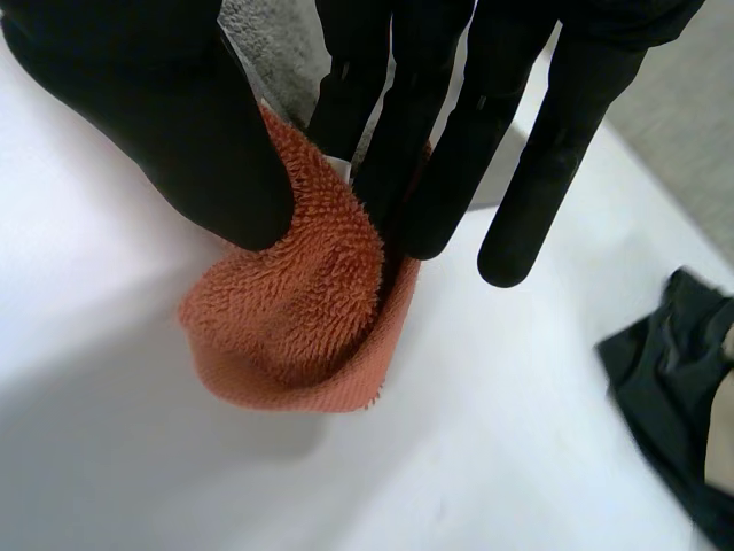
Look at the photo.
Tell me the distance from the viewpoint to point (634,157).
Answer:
Roughly 58.8 cm.
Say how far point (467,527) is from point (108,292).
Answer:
Roughly 19.1 cm.
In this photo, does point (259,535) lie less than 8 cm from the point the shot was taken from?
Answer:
No.
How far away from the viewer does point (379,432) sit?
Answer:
Roughly 20.9 cm.
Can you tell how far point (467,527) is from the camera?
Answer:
Roughly 21.2 cm.
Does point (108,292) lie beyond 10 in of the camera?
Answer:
No.
